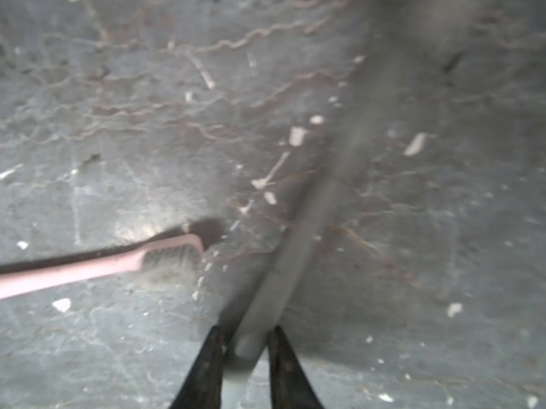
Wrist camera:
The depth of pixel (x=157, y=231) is 8.1 cm.
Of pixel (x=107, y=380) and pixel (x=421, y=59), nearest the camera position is pixel (x=421, y=59).
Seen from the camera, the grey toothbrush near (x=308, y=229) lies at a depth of 8.3 cm.
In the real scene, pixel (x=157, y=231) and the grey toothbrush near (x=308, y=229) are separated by 5.4 cm, point to point.
